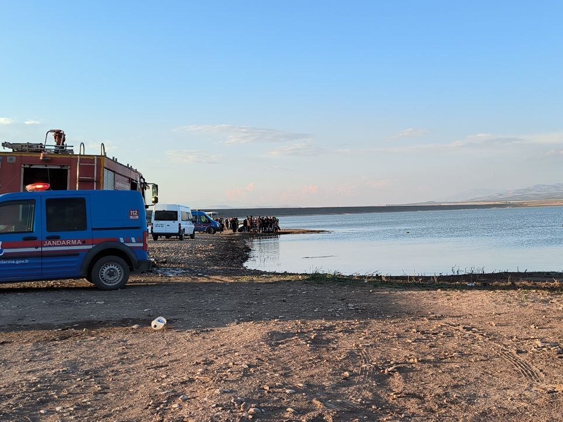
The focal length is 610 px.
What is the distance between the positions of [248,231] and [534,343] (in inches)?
2160

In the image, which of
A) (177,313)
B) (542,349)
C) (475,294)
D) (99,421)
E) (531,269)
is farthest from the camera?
(531,269)

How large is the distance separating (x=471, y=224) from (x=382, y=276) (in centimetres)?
6088

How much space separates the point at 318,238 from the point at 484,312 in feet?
134

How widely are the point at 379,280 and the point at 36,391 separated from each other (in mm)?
11496

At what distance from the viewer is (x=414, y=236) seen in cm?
4891

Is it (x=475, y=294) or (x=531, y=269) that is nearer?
(x=475, y=294)

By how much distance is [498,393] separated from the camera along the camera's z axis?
513cm

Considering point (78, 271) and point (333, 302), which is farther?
point (78, 271)

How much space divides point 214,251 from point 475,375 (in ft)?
80.0

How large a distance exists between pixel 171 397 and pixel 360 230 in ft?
197

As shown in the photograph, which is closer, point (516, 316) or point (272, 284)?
point (516, 316)

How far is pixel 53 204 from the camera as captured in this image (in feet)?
41.9

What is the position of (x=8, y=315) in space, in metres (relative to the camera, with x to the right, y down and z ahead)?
(-4.29, 1.65, 9.88)

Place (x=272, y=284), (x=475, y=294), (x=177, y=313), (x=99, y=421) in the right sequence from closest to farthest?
(x=99, y=421)
(x=177, y=313)
(x=475, y=294)
(x=272, y=284)

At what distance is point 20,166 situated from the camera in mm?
14865

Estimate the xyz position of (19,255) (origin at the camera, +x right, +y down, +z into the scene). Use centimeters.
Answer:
(-518, 89, 1239)

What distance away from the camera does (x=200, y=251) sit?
2859 centimetres

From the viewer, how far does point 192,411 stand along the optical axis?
474cm

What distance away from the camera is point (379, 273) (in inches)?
828

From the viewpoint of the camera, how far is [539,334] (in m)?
7.44

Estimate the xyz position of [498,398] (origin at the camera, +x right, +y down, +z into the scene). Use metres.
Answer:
(1.82, 1.57, 5.00)

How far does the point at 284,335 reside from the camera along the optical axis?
7.61 metres
